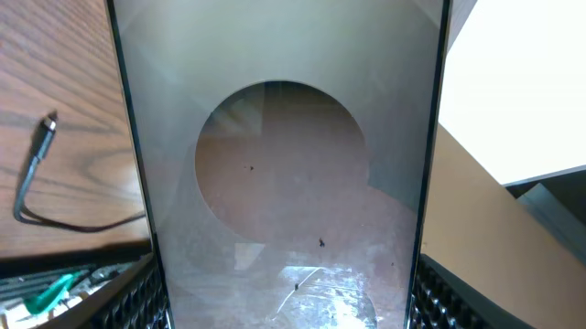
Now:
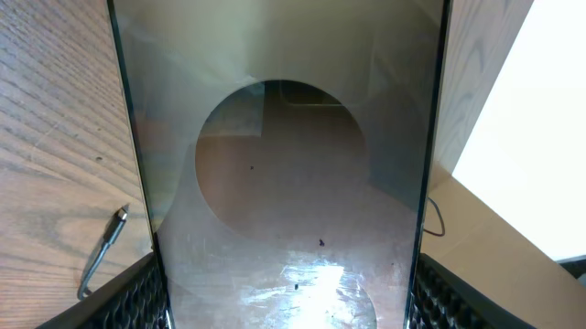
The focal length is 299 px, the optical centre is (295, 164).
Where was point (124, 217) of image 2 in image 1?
[52, 126]
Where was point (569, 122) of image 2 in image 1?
[545, 46]
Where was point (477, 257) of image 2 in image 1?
[435, 182]
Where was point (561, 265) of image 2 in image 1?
[506, 188]
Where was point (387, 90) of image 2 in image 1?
moved
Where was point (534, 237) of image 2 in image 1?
[488, 163]
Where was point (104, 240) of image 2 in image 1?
[32, 154]
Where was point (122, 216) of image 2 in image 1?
[49, 125]
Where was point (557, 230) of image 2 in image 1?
[509, 157]
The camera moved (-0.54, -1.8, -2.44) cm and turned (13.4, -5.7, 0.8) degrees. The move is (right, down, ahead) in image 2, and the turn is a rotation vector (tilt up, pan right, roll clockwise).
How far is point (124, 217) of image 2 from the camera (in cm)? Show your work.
In image 1: (52, 126)
Lens distortion: small
Corrected for the turn = (52, 126) rotated by (-13.4, 5.7, -0.8) degrees = (98, 199)
Disparity in x = 98 - 124 = -26 px
Pixels from centre = 98 - 295 = -197 px
Depth = (focal length · move right - pixels from centre · move ahead) / disparity = (299 · (-0.54) - (-197) · (-2.44)) / (-26) = (-161.46 - 480.68) / (-26) = -642.14 / (-26) = 24.7 cm
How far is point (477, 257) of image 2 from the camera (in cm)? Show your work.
In image 1: (435, 182)
Lens distortion: small
Corrected for the turn = (435, 182) rotated by (-13.4, 5.7, -0.8) degrees = (481, 255)
Disparity in x = 481 - 477 = 4 px, too small to triangulate
Depth ≈ 86.6 cm
